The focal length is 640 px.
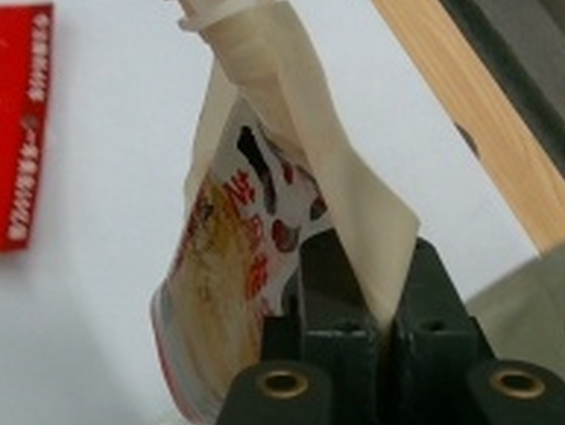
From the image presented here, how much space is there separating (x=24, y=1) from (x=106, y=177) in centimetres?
12.4

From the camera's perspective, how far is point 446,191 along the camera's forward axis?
42.7 cm

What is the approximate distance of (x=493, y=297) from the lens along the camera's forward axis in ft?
0.89

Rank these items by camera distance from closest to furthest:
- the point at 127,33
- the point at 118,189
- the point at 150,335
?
the point at 150,335, the point at 118,189, the point at 127,33

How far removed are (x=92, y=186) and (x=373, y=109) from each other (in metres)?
0.20

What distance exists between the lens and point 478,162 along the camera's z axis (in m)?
0.45

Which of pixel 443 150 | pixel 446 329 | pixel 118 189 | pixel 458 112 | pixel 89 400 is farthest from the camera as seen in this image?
pixel 458 112

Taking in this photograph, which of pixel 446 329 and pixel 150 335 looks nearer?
pixel 446 329

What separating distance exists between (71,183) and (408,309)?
0.961 feet

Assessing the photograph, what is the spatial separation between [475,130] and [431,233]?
0.407 ft

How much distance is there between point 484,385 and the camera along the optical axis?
7.0 cm

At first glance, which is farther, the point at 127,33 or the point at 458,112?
the point at 458,112

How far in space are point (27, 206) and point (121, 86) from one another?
10.3 cm

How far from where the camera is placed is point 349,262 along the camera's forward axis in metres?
0.10

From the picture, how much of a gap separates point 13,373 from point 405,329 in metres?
0.26

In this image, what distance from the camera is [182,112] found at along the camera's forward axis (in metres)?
0.39

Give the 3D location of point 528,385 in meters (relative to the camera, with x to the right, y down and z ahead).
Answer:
(0.028, 0.020, 0.071)

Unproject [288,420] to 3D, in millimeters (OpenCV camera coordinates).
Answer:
(1, 21, 64)

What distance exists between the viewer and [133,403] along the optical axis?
1.000 ft

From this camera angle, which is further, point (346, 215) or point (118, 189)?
point (118, 189)

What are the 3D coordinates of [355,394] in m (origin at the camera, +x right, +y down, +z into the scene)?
(0.009, 0.023, 0.078)

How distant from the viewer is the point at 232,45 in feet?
0.30

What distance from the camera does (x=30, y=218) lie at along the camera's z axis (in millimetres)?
309
